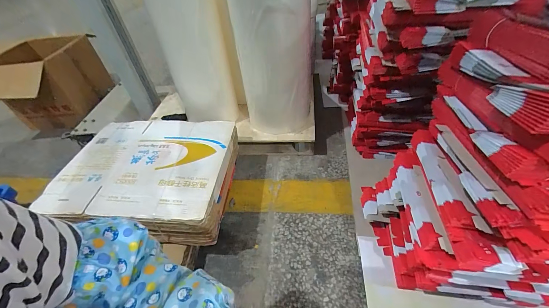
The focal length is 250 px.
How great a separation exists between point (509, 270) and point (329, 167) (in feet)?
2.010

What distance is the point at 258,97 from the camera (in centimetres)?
106.9

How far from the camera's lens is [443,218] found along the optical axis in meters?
0.504

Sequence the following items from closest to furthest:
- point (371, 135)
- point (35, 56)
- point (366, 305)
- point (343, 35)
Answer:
point (366, 305), point (371, 135), point (343, 35), point (35, 56)

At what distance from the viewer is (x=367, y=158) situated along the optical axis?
40.18 inches

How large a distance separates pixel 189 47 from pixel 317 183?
2.474 feet

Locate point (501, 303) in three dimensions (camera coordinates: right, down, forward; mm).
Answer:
(562, 371, 617)

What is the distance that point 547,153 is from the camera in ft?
1.134

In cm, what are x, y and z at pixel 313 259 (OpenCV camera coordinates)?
(12.2, 33.0, 77.4)

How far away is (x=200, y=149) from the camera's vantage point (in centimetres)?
82.0

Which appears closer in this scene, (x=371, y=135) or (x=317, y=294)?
(x=317, y=294)

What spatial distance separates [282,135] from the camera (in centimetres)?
100.4

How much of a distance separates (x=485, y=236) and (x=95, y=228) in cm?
64.0

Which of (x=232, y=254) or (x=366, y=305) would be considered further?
(x=232, y=254)

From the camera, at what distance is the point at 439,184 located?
0.540 meters

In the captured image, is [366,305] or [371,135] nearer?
[366,305]

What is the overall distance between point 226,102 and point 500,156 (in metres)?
0.935

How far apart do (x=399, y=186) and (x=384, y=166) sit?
30.4cm

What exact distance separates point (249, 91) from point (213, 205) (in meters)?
0.549

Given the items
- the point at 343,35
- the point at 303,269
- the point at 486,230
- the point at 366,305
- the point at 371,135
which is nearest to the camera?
the point at 486,230

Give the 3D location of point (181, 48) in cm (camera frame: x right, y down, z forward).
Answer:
(-38.4, -43.8, 103.2)

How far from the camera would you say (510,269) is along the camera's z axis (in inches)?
17.92

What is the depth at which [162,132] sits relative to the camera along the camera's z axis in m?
0.887
